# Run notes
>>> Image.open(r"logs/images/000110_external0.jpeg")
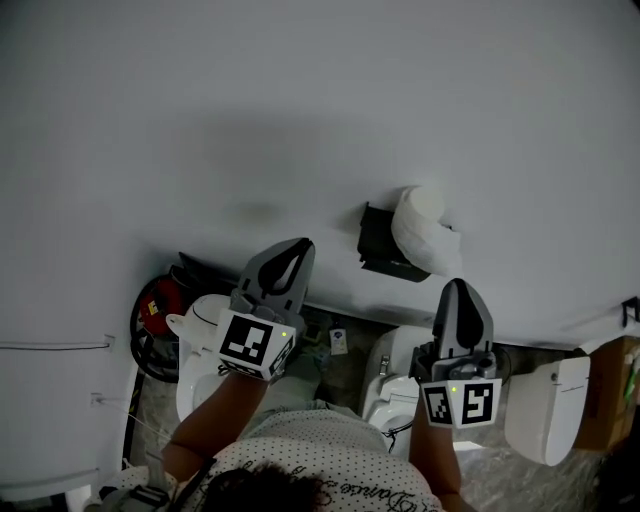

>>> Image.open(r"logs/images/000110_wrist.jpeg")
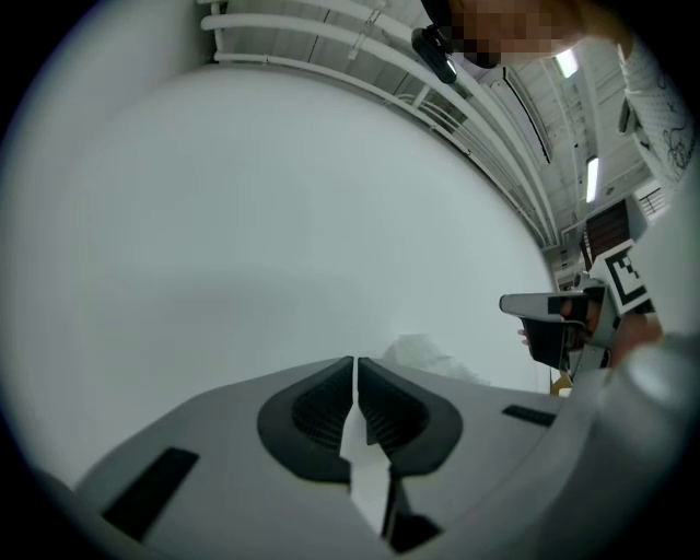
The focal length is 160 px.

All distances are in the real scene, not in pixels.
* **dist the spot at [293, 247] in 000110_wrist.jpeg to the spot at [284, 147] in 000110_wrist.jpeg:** 11.0in
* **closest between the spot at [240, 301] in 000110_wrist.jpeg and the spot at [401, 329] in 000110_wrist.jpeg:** the spot at [240, 301] in 000110_wrist.jpeg
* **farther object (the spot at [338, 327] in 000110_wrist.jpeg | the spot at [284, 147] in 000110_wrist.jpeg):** the spot at [284, 147] in 000110_wrist.jpeg
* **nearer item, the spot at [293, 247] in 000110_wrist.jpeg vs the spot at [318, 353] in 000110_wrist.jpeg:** the spot at [318, 353] in 000110_wrist.jpeg
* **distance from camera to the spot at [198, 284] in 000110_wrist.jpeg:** 7.1in
